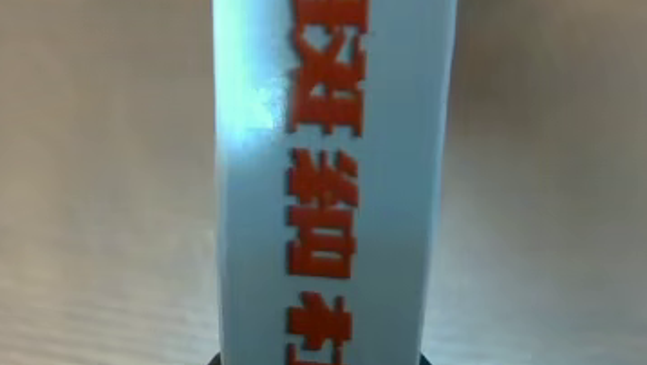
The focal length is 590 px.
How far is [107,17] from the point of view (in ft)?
0.71

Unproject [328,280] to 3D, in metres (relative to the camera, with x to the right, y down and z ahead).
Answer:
(0.000, 0.011, 0.065)

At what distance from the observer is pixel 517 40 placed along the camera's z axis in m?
0.20

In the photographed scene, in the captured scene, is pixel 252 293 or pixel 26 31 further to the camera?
pixel 26 31

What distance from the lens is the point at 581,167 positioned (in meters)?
0.21

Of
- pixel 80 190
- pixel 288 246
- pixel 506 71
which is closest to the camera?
pixel 288 246

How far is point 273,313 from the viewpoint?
0.07 m

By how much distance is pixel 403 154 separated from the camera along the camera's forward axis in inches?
2.40

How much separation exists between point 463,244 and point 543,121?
0.169 ft

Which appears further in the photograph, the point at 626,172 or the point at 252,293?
the point at 626,172

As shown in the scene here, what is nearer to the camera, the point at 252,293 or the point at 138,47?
the point at 252,293

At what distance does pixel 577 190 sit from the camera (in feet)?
0.68

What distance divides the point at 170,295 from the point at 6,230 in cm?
7.3

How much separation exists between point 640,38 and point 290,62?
180 millimetres

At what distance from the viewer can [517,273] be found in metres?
0.21

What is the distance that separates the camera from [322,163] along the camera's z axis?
6.2 cm

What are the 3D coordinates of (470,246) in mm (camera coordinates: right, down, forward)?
(53, 23, 215)

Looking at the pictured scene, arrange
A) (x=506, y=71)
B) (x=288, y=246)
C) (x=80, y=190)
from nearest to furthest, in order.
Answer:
(x=288, y=246) → (x=506, y=71) → (x=80, y=190)

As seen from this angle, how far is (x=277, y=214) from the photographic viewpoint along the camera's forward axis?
2.54 inches

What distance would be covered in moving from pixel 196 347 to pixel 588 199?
0.515ft

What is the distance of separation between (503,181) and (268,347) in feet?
0.52

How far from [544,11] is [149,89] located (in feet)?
0.47

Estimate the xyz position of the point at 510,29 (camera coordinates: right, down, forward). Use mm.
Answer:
(64, -53, 203)
